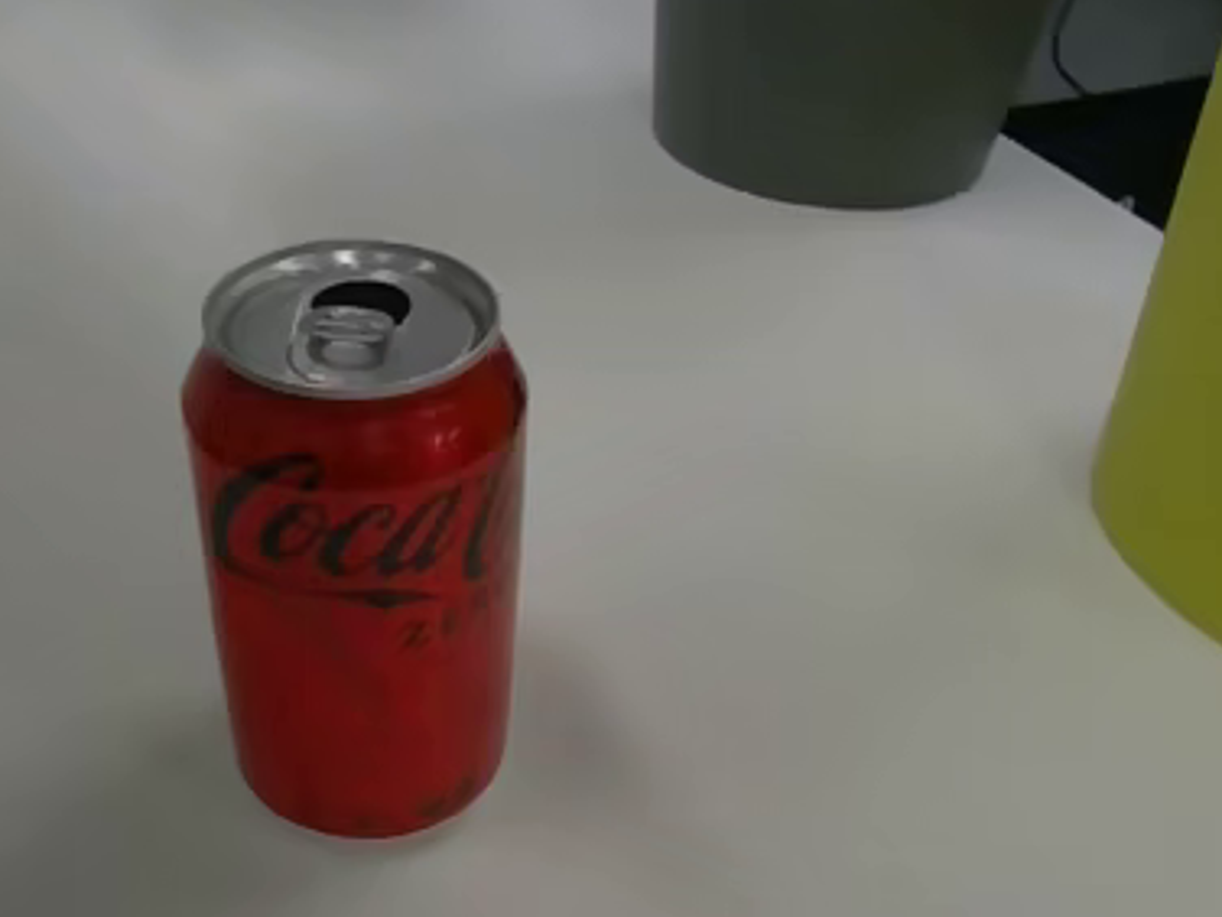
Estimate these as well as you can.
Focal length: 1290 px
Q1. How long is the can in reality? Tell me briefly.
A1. Estimated 127 mm.

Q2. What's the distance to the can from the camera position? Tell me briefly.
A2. Estimated at 229 mm.

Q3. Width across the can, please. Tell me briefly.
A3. About 61 mm, judging by the image.

